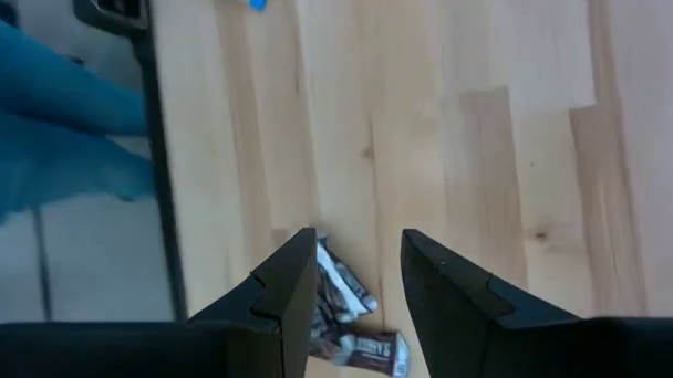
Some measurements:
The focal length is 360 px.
Looking through the camera, the surface at [311, 129] is about 26.6 cm away.
In this image, the depth of the surface at [198, 127] is roughly 30.3 cm.
In this image, the depth of the surface at [327, 95] is roughly 26.0 cm.
Measured in 3D, the distance from the surface at [559, 200] to the surface at [663, 181] is 4.9 cm.
From the lens, the surface at [492, 137] is about 22.2 cm away.
As the crow flies, the surface at [198, 127] to the surface at [311, 129] is 10.5 cm.
From where the picture was taken, the surface at [559, 200] is about 21.2 cm away.
